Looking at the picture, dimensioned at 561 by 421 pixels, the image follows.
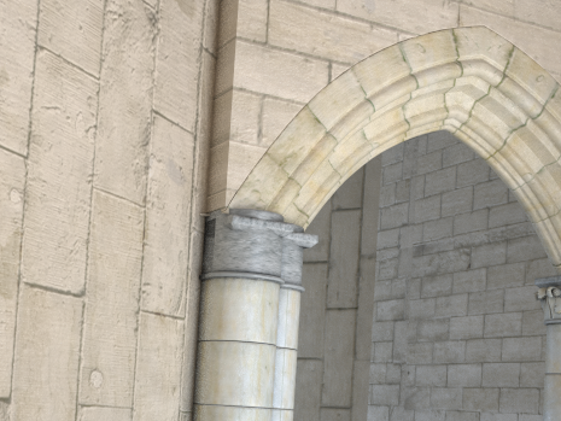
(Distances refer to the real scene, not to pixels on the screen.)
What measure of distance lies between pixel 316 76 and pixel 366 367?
10.6 ft

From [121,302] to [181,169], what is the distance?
0.62 m

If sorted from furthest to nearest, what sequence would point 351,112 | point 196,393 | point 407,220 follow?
point 407,220 → point 351,112 → point 196,393

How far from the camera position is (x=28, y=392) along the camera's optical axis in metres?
3.02

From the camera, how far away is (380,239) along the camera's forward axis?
7075 mm

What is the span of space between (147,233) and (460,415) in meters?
2.94

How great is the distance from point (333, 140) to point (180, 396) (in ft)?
3.71

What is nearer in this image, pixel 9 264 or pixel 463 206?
pixel 9 264

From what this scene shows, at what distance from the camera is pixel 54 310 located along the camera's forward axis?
3.15m

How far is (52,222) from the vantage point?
3.16 m

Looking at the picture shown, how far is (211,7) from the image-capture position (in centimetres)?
415

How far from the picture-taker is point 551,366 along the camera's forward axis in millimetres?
4743

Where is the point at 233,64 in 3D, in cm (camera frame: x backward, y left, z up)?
(-401, 17, 52)

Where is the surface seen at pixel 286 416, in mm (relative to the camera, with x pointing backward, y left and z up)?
(-4010, -21, -782)

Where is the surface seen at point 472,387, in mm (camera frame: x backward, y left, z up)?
(-5911, -1080, -993)

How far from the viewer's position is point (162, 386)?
372 centimetres

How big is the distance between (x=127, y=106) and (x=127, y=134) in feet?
0.29

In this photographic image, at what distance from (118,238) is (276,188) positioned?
74 cm

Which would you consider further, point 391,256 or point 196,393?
point 391,256

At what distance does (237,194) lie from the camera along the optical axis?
3931 mm

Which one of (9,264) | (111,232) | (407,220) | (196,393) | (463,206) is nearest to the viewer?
(9,264)

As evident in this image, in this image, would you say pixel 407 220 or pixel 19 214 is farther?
pixel 407 220

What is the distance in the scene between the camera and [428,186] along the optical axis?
6.64m
